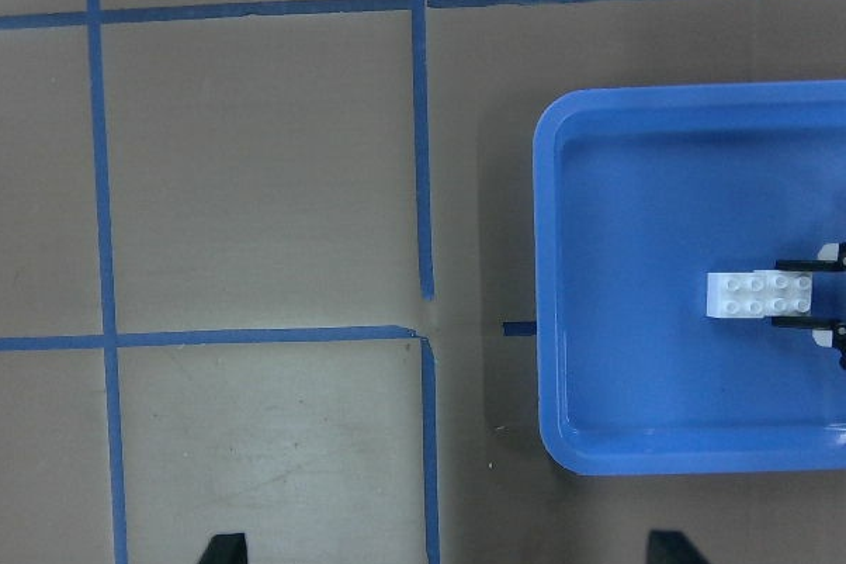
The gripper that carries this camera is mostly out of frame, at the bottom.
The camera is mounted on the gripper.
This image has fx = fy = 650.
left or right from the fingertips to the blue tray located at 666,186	Right.
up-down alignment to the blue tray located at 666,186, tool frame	Up by 0.107 meters.
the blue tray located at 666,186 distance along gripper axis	0.328 meters.
